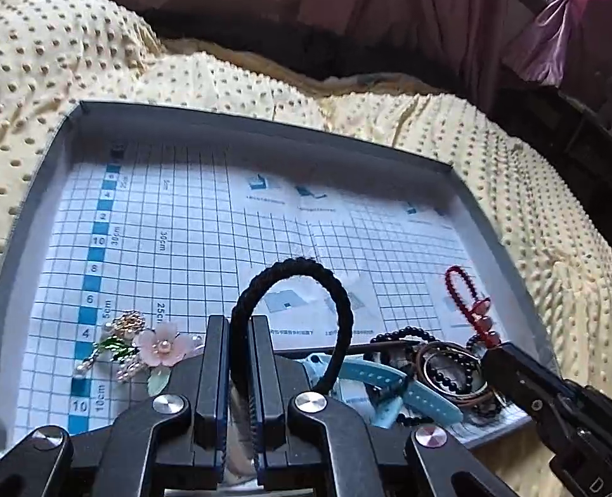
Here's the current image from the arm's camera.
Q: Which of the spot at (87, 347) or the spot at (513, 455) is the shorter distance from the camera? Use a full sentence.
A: Between the spot at (87, 347) and the spot at (513, 455), the one closer to the camera is the spot at (87, 347).
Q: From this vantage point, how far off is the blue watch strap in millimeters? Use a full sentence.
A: In this image, the depth of the blue watch strap is roughly 197 mm.
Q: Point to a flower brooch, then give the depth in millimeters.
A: (147, 348), 167 mm
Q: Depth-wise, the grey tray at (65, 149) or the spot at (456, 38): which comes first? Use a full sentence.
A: Looking at the grey tray at (65, 149) and the spot at (456, 38), what sits nearer the lens is the grey tray at (65, 149).
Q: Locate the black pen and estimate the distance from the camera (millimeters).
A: I don't see the black pen anywhere in the frame.
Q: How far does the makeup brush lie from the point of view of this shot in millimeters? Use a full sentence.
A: I don't see the makeup brush anywhere in the frame.
